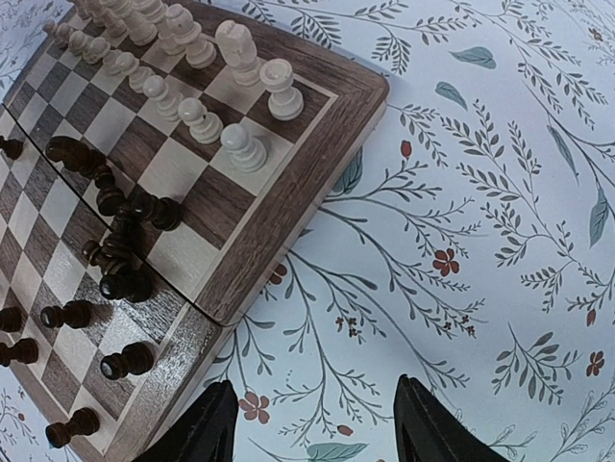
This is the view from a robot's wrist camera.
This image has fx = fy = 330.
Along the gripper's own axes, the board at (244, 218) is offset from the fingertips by 0.03m to the left, 0.03m up and 0.07m forward.
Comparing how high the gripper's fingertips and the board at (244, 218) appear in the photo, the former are lower.
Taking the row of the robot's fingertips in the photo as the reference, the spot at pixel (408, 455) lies below it.
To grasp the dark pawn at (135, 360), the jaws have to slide left.
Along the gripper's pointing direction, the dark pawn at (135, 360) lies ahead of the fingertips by 0.03m.
